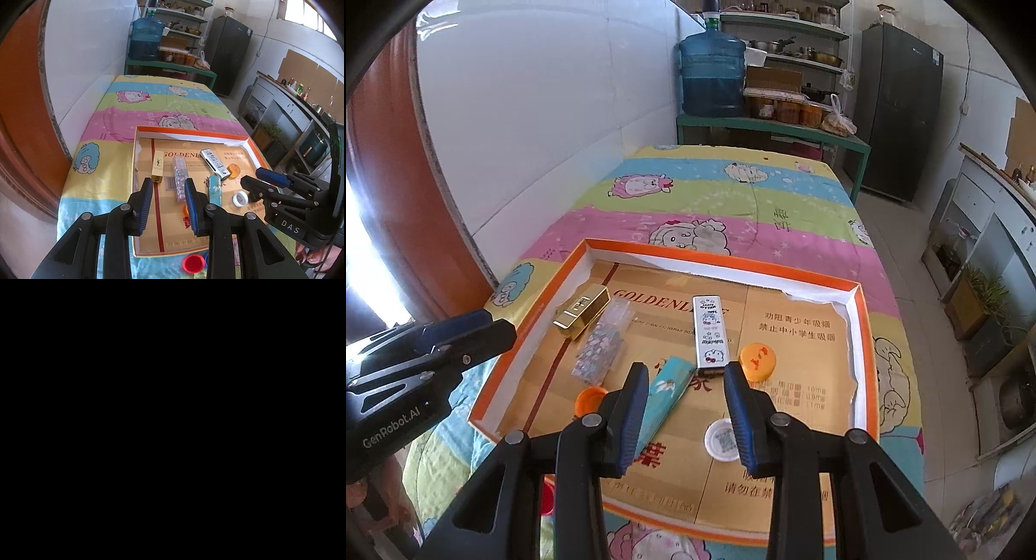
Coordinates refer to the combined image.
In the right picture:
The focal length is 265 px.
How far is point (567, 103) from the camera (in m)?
0.324
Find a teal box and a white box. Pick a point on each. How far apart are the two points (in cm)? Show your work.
Teal box: at (667, 390), depth: about 18.1 cm
White box: at (711, 332), depth: about 21.2 cm
Offset in the image plane: about 5.1 cm
Depth offset = 21.2 - 18.1 = 3.1 cm
Distance = sqrt(offset in the image plane^2 + depth offset^2) = sqrt(5.1^2 + 3.1^2) = 6.0 cm
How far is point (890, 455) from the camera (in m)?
0.142
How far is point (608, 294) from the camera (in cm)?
25.0
